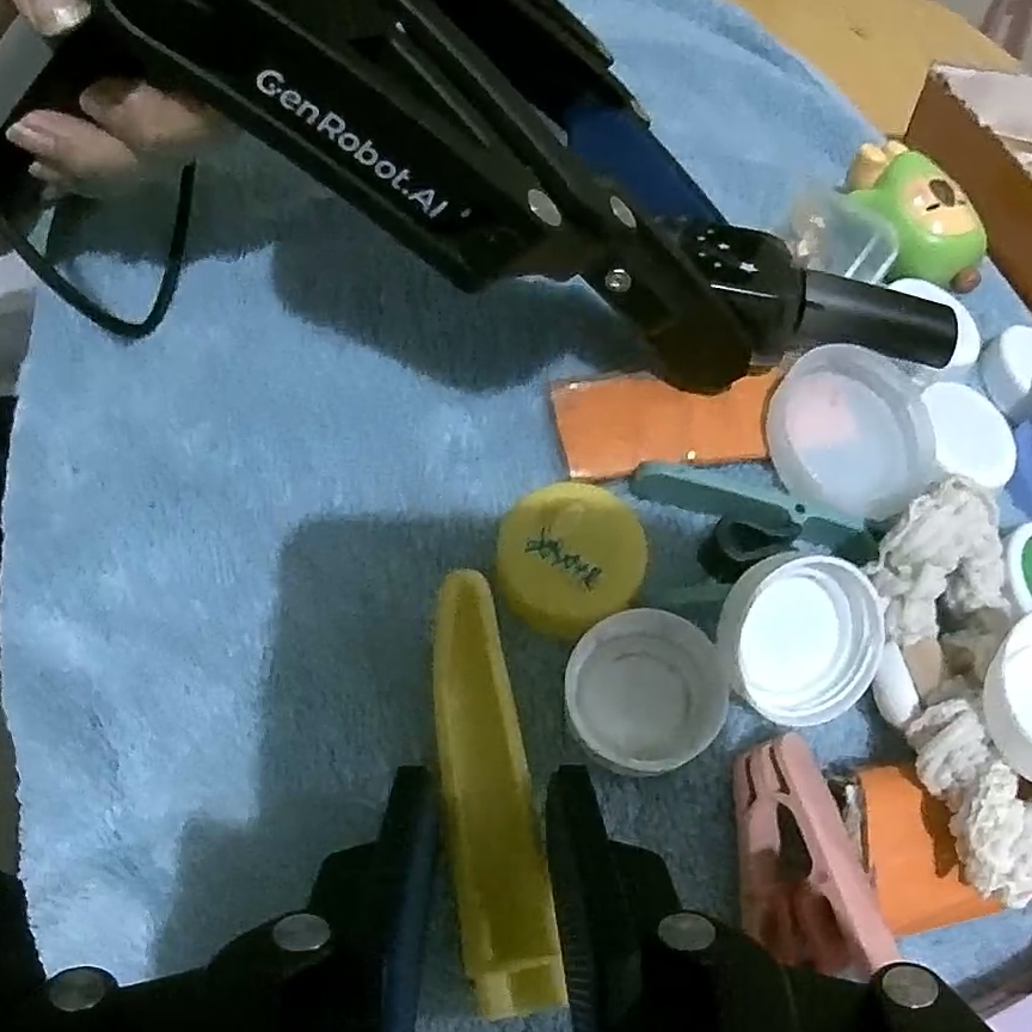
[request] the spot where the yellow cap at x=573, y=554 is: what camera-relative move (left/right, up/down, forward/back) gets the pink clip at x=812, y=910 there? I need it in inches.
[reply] Left: 1.5 inches / up: 2.3 inches / forward: 1.3 inches
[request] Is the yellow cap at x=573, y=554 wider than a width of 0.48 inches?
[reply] Yes
